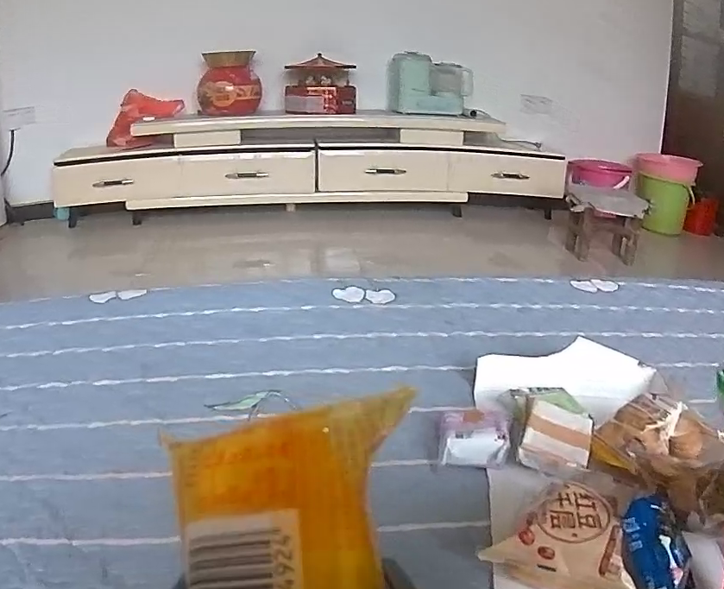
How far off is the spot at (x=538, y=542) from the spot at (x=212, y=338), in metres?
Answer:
I'd say 0.37 metres.
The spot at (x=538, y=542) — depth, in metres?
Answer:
0.31 metres, roughly.
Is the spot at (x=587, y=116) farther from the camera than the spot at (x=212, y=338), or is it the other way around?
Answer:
Looks like the spot at (x=587, y=116).
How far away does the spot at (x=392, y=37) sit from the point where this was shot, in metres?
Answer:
Estimated at 2.74 metres.
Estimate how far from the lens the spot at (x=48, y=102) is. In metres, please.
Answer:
Maybe 2.66 metres.
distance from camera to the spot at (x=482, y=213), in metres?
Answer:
About 2.92 metres.
